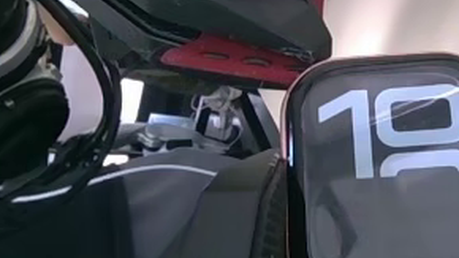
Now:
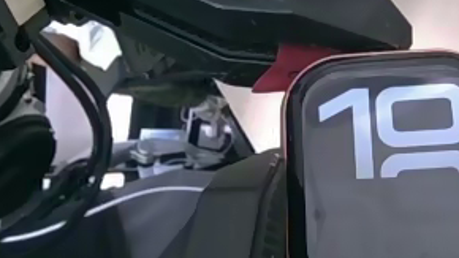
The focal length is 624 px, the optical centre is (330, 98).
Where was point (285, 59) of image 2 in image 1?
moved
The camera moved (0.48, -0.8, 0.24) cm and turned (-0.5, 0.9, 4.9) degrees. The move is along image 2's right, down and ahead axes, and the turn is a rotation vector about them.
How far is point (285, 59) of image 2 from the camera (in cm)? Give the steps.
Same point in image 1: it moved, so can't triangulate
Depth ≈ 11.1 cm
